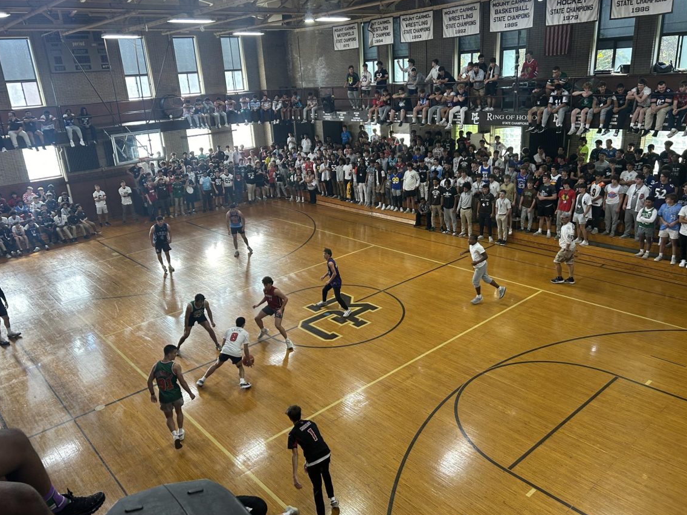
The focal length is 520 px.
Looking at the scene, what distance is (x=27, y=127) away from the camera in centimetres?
1991

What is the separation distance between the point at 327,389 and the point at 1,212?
56.7 feet

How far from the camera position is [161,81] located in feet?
84.0

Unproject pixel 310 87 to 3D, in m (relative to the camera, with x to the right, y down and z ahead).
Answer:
(-1.80, -9.18, 28.05)

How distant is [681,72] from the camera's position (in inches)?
612

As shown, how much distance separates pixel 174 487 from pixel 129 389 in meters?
8.53

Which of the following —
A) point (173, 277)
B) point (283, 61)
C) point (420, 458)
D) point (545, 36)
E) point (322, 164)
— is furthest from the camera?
point (283, 61)

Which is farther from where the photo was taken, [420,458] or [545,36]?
[545,36]

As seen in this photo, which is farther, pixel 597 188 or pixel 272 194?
pixel 272 194

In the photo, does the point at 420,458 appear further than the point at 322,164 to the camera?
No

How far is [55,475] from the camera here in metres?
7.42

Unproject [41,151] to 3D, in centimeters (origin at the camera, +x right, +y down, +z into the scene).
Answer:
(-1338, -471, 2285)

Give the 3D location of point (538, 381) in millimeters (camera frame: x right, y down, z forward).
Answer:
(3356, 2138, 8927)

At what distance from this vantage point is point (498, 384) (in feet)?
29.2

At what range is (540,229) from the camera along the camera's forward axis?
15.7m

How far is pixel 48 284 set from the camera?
1531cm

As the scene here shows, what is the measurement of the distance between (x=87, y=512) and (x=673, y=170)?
15.3 meters

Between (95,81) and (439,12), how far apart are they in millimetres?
15677

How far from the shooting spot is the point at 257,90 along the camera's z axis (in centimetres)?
2918

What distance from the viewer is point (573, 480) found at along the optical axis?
6709 millimetres

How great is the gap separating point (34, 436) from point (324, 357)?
16.7 ft

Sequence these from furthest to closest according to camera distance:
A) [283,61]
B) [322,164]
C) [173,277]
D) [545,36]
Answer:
[283,61] > [322,164] > [545,36] > [173,277]

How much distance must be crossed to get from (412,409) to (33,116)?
71.0ft
